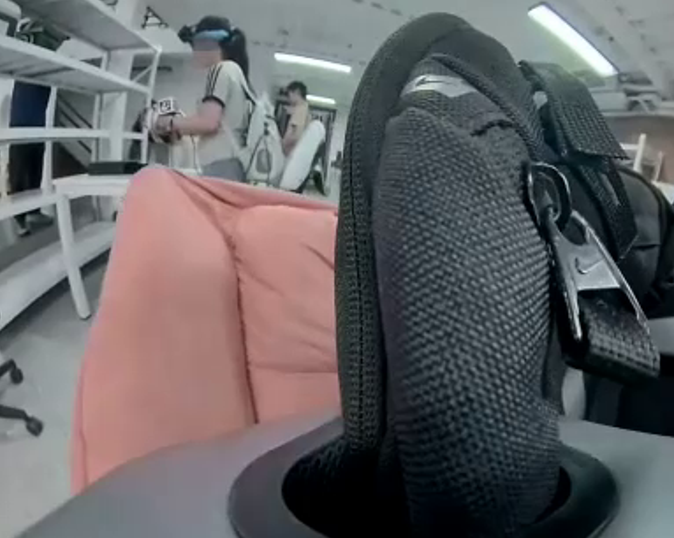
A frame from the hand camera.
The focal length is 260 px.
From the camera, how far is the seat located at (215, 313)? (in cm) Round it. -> 29 centimetres
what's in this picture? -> A black woven fabric item with a metal clip fills the foreground, with a padded pink surface behind it and people near white shelving in a bright workshop-like room.
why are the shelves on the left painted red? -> They aren't red, the shelves on the left are white.
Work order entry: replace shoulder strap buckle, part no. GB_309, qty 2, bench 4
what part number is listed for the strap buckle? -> GB_309
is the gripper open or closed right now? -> can't tell, no jaws visible
